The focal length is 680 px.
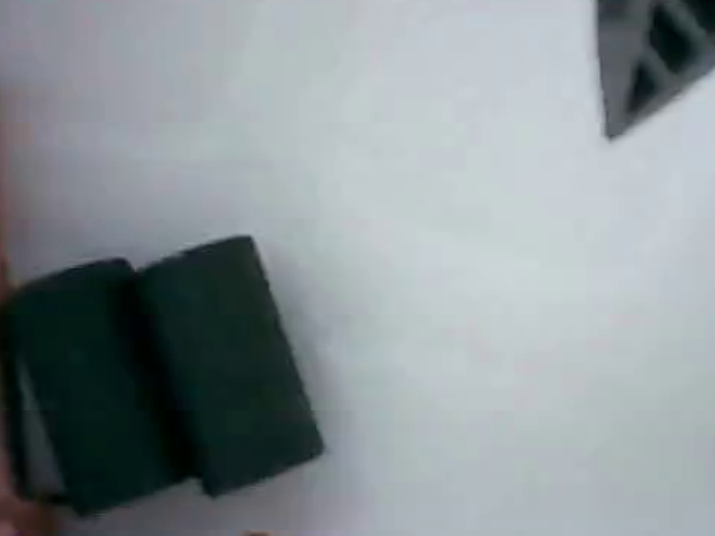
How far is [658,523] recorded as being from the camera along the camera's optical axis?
217 millimetres

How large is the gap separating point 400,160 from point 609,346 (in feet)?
0.30

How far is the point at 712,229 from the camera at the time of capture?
0.22m

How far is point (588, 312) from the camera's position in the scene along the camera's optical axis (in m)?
0.22

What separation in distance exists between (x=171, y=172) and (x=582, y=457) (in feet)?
0.54

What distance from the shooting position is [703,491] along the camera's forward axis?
217mm

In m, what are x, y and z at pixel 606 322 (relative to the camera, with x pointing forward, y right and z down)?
(0.221, 0.082, 0.018)

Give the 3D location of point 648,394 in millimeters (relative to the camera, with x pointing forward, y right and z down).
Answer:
(219, 95, 41)

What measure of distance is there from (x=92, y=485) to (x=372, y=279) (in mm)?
102

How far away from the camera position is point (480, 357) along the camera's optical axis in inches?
8.72

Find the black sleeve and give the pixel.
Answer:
(162, 373)

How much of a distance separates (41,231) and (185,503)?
10.1 cm

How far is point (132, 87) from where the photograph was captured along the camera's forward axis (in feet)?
0.75

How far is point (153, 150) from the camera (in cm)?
22.7

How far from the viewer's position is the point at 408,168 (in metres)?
0.23
